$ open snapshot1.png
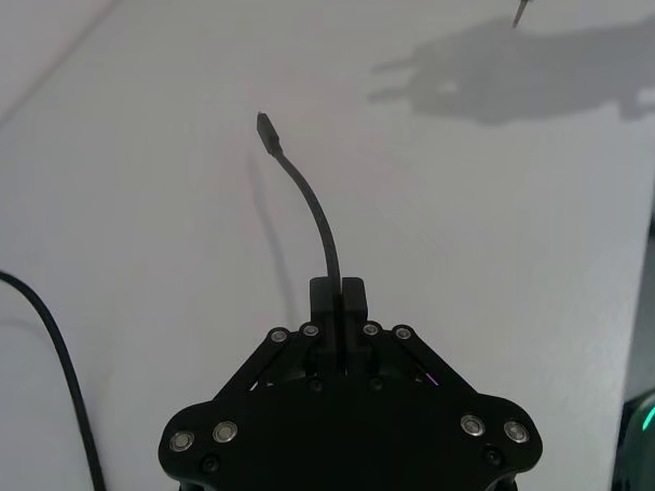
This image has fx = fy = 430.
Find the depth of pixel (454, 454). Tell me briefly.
Depth: 94 mm.

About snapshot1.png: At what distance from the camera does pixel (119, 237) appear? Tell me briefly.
I'd say 280 mm.

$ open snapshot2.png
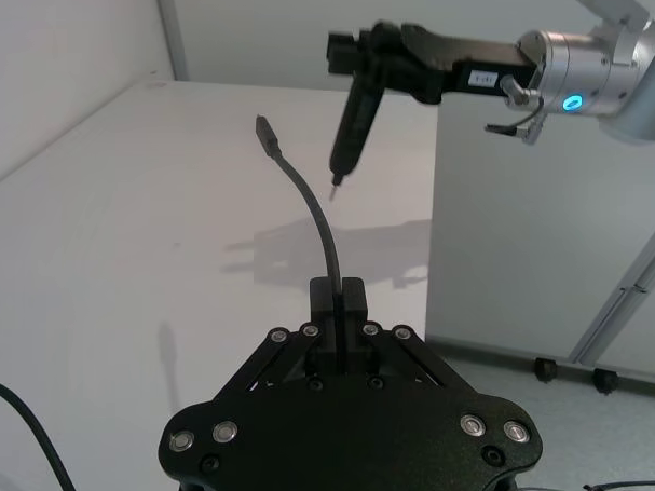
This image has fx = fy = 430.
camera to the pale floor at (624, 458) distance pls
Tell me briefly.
Roughly 1028 mm from the viewpoint.

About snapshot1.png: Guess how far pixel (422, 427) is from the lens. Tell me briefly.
The depth is 100 mm.

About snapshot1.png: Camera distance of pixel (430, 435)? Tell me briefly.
Close to 98 mm.

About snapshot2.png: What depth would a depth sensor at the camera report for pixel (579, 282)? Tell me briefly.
About 971 mm.

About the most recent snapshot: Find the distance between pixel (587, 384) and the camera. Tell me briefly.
1173 mm.

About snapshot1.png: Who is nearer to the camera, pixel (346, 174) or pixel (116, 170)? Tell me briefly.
I'd say pixel (346, 174).

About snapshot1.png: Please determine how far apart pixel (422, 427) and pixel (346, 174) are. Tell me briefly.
Just about 188 mm.

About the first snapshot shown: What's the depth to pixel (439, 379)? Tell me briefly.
I'd estimate 128 mm.

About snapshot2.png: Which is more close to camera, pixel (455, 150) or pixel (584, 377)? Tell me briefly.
pixel (455, 150)

